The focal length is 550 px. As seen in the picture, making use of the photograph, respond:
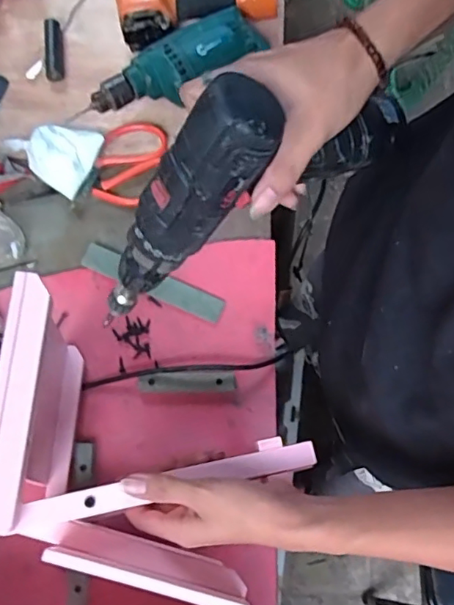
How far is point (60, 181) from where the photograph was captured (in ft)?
2.291

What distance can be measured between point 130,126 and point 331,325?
15.54 inches

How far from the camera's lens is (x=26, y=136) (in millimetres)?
714

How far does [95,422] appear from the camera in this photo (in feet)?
1.999

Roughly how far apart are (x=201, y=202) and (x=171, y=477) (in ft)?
0.665

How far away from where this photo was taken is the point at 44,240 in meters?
0.701

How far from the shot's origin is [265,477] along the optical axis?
17.04 inches

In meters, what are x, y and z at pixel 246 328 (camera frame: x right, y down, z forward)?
(0.025, 0.036, 0.651)

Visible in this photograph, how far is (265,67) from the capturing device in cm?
37.2

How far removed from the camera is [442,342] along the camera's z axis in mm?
355

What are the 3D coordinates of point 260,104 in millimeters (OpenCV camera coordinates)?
(21, -108, 334)

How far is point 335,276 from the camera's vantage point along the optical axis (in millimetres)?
476

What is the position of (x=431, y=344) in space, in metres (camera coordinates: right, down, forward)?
(0.140, 0.030, 0.363)

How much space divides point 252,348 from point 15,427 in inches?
11.56

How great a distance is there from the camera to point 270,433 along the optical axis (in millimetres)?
607

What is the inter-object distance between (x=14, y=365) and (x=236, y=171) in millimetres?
229
